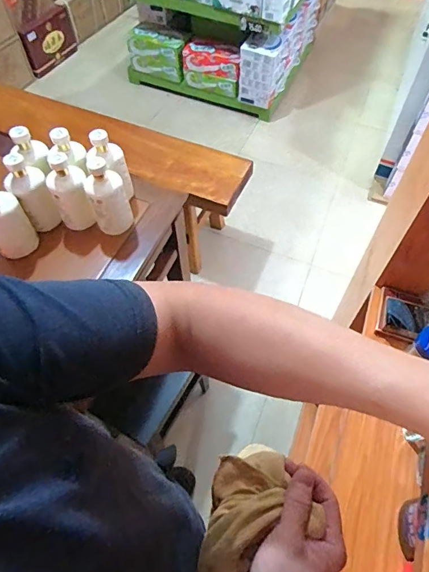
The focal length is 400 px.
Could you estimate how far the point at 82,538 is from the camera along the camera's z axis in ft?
0.886

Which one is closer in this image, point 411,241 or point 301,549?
point 301,549

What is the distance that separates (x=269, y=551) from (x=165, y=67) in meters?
2.748

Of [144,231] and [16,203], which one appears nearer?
[16,203]

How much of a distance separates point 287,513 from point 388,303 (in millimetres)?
474

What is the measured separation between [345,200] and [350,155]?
16.70 inches

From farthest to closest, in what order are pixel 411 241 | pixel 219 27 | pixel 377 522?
pixel 219 27, pixel 411 241, pixel 377 522

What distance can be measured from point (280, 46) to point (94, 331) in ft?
7.846

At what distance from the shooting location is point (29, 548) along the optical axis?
0.234 meters

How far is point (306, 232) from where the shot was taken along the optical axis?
1.988 m

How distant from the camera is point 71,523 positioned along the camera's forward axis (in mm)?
264

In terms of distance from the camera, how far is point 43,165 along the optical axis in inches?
37.37

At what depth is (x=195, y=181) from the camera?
1534mm

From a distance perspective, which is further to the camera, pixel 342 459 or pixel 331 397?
pixel 342 459

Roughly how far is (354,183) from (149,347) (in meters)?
2.194

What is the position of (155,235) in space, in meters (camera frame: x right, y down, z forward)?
(-0.147, -0.138, 1.047)

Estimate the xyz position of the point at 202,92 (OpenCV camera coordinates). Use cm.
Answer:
(-7.8, -130.3, 257.8)

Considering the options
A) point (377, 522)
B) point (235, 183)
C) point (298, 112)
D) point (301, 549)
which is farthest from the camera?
point (298, 112)

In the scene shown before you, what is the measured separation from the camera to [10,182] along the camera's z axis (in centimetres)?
89.0

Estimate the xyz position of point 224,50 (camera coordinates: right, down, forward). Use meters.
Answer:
(0.062, -1.440, 2.297)

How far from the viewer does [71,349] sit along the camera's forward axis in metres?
0.276

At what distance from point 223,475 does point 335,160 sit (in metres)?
2.219

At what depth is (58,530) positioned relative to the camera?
253 millimetres
